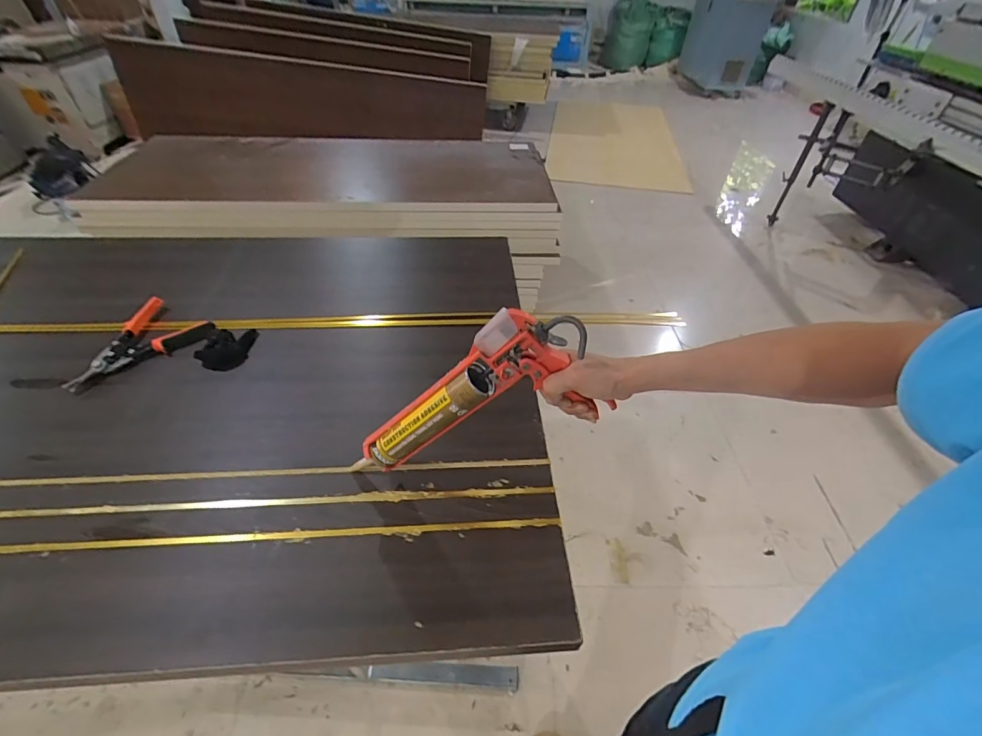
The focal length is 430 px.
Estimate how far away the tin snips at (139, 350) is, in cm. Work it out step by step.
Edges: (62, 387), (211, 322)
Physical size ≈ 30.5 cm
Size in the image = √((211 - 62)² + (387 - 322)²) = 163 px
Distance from the camera = focal length · physical size / size in the image = 430 · 30.5 / 163 = 80.5 cm
